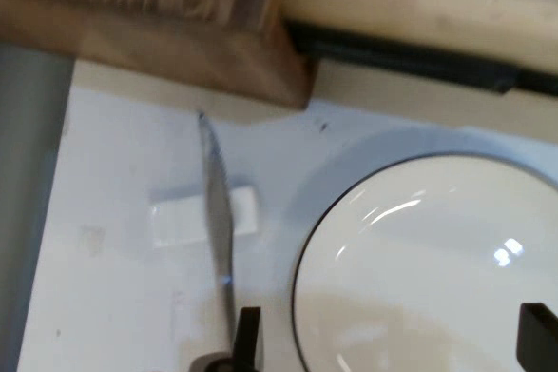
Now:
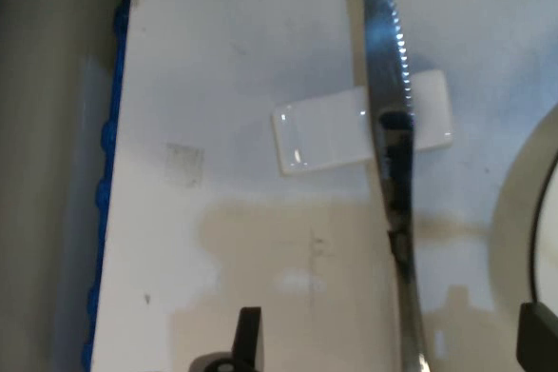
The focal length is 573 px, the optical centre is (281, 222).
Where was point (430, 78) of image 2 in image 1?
[245, 190]
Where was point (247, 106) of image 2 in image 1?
[135, 202]
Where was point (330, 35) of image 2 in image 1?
[190, 160]
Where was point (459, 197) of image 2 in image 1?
[266, 267]
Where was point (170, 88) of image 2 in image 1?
[85, 188]
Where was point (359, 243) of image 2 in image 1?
[203, 295]
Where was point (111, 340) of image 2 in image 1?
[30, 363]
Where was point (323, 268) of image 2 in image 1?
[179, 313]
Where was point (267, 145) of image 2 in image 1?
[147, 228]
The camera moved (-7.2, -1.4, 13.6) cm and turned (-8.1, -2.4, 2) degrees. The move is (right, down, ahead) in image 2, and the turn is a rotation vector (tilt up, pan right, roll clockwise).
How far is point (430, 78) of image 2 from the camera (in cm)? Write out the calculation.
Same point in image 1: (245, 190)
Lens distortion: small
Corrected for the turn = (245, 190) rotated by (8.1, 2.4, -2) degrees = (266, 109)
Parallax in x = 266 - 430 = -164 px
Pixels from centre = 266 - 281 = -15 px
Depth = (focal length * move right - pixels from centre * move ahead) / parallax = (573 * (-7.2) - (-15) * 13.6) / (-164) = (-4125.6 - (-204)) / (-164) = -3921.6 / (-164) = 23.9 cm
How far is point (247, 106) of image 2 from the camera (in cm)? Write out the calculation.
Same point in image 1: (135, 202)
Lens distortion: small
Corrected for the turn = (135, 202) rotated by (8.1, 2.4, -2) degrees = (156, 125)
Parallax in x = 156 - 247 = -91 px
Pixels from centre = 156 - 281 = -125 px
Depth = (focal length * move right - pixels from centre * move ahead) / parallax = (573 * (-7.2) - (-125) * 13.6) / (-91) = (-4125.6 - (-1700)) / (-91) = -2425.6 / (-91) = 26.7 cm
